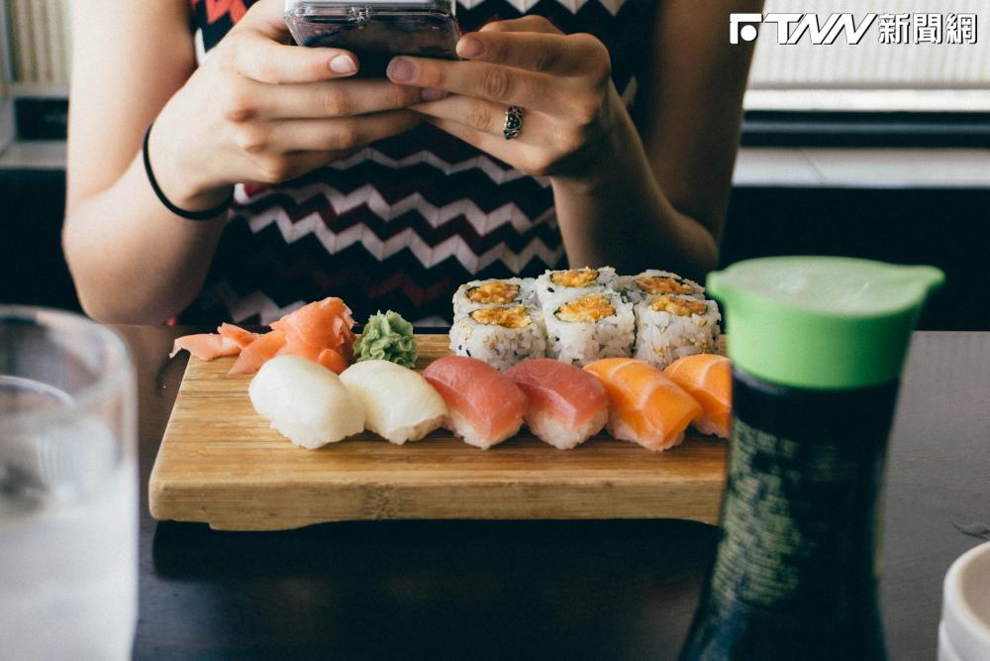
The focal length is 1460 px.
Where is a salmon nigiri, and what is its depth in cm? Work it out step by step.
Position in the image: (644, 402)
Edges: (595, 361), (683, 436)
Apparent span = √((683 − 595)² + (436 − 361)²) = 116 px
True span ≈ 5.0 cm
Depth = focal length × true span / apparent span = 1460 × 5.0 / 116 = 62.9 cm
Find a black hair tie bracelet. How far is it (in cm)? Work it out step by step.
Position in the image: (168, 202)
Edges: (142, 153), (212, 218)
Apparent span = √((212 − 142)² + (218 − 153)²) = 96 px
True span ≈ 5.1 cm
Depth = focal length × true span / apparent span = 1460 × 5.1 / 96 = 77.6 cm
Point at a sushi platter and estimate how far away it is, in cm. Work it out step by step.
Position in the image: (406, 478)
Edges: (160, 458), (723, 486)
Apparent span = √((723 − 160)² + (486 − 458)²) = 564 px
True span ≈ 23.1 cm
Depth = focal length × true span / apparent span = 1460 × 23.1 / 564 = 59.8 cm
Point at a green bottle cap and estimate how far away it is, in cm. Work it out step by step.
Position in the image: (822, 318)
Edges: (727, 318), (917, 316)
Apparent span = √((917 − 727)² + (318 − 316)²) = 190 px
True span ≈ 5.2 cm
Depth = focal length × true span / apparent span = 1460 × 5.2 / 190 = 40.0 cm
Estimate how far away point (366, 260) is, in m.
0.884
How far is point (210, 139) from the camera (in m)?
0.708
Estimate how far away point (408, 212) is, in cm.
88.7
